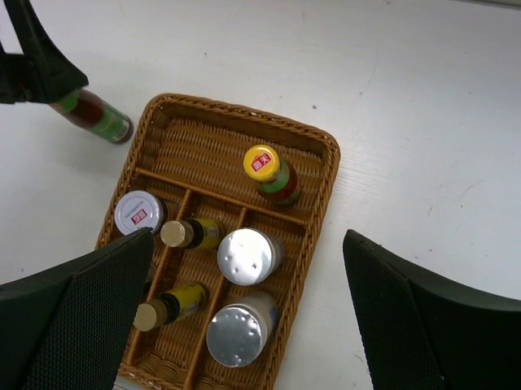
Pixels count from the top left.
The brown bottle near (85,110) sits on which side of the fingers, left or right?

left

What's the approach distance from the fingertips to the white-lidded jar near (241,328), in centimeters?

1.8

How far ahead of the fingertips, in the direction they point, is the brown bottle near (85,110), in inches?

11.1

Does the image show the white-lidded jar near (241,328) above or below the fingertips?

below

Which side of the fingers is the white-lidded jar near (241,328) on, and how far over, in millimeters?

13 to the left

